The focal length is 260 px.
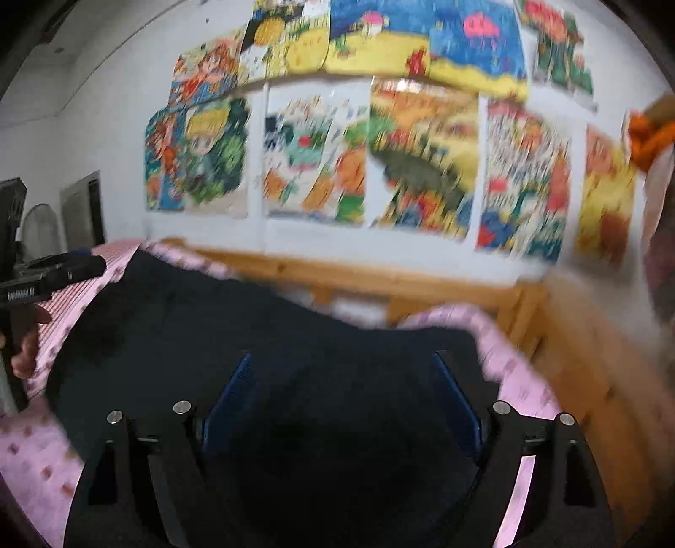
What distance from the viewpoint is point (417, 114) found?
1.596 feet

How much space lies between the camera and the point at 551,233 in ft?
1.63

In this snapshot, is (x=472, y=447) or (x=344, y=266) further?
(x=344, y=266)

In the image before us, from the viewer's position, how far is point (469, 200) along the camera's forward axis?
536 mm

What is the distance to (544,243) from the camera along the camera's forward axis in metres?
0.51

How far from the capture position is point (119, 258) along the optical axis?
36.9cm

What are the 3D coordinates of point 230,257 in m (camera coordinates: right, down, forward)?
(-0.302, -0.076, 0.676)

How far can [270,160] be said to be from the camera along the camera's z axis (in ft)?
2.00

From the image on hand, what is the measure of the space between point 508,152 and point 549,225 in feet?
0.71

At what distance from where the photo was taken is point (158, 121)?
623 millimetres

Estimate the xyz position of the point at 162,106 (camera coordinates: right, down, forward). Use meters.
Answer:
(-0.630, -0.639, 0.596)

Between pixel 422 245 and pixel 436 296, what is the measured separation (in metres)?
0.13

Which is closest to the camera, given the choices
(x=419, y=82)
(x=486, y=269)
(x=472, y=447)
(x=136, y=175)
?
(x=472, y=447)

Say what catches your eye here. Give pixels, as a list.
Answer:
- white wall (127, 110)

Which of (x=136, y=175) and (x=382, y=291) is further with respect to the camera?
(x=136, y=175)

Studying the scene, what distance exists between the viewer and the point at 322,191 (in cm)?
61.2

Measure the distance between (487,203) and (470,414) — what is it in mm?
599

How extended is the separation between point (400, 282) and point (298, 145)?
1.376 ft
